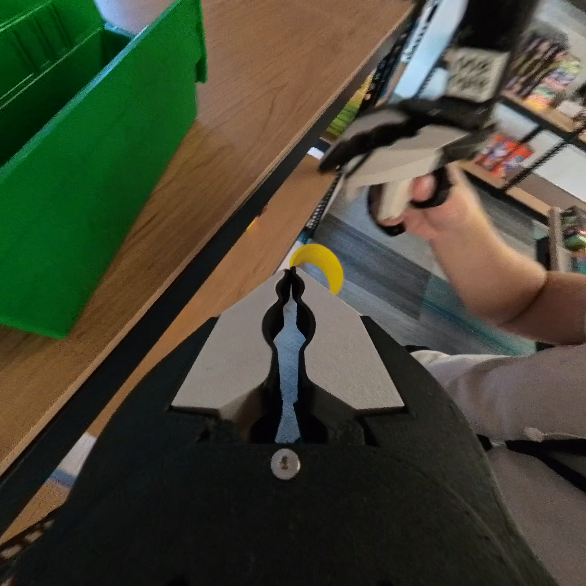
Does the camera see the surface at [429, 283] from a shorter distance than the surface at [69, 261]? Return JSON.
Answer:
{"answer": false}
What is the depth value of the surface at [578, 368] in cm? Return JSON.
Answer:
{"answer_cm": 22}
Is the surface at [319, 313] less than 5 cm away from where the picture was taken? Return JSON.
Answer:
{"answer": false}
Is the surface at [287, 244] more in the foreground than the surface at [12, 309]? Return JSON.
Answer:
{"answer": false}
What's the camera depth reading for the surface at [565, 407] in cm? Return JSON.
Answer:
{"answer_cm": 21}
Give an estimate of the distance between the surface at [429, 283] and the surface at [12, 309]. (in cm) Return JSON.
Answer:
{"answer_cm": 207}
